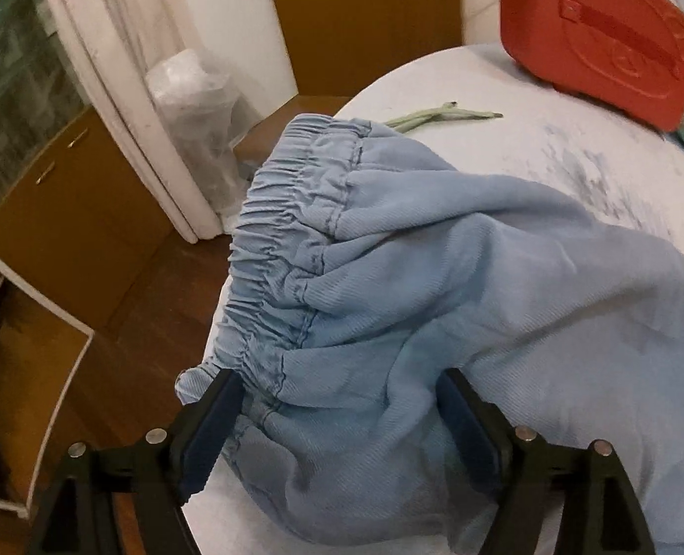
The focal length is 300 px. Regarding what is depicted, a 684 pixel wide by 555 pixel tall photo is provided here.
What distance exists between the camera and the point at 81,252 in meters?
0.862

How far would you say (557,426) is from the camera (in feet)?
0.281

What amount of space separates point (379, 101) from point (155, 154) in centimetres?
94.5

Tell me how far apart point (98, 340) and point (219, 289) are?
0.735m

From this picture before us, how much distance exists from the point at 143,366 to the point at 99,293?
1.256ft

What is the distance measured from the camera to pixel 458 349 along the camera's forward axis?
0.349 feet

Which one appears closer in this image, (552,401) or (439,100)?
(552,401)

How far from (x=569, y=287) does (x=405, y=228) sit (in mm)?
74

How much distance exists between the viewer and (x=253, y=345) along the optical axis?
113 millimetres

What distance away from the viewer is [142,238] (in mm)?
1118

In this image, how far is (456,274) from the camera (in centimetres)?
11.2

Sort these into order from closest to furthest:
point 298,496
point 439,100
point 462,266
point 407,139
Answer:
point 298,496, point 462,266, point 407,139, point 439,100

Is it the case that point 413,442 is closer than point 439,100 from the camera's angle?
Yes

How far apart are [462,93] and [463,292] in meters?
0.271

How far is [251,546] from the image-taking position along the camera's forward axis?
88 millimetres

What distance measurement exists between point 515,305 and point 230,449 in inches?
4.78

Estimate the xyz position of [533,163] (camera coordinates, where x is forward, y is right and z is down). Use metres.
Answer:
(0.187, 0.146, -0.089)

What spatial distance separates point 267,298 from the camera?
0.118 m

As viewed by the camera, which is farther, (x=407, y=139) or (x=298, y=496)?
(x=407, y=139)

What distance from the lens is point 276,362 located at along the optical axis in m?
0.110

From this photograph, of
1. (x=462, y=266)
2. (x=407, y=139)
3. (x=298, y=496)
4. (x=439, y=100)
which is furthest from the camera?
(x=439, y=100)

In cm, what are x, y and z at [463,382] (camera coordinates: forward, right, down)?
(9.3, 4.2, 3.5)

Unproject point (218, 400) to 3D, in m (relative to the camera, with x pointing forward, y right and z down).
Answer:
(0.086, -0.040, 0.039)
